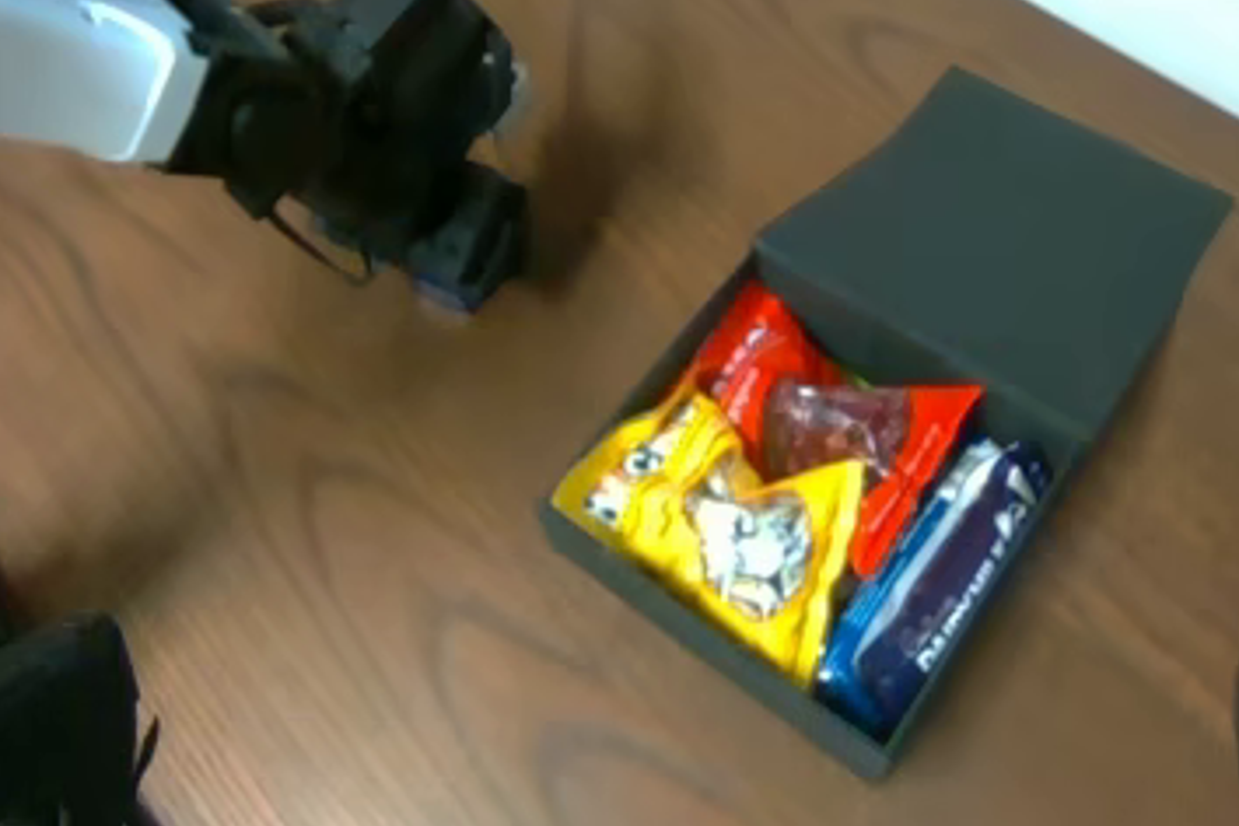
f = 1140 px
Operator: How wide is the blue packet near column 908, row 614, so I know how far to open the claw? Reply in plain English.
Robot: 4.2cm wide.
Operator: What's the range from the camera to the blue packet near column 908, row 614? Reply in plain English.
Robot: Estimated at 51.6cm.
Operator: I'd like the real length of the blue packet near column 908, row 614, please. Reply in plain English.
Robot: That's around 15.5cm.
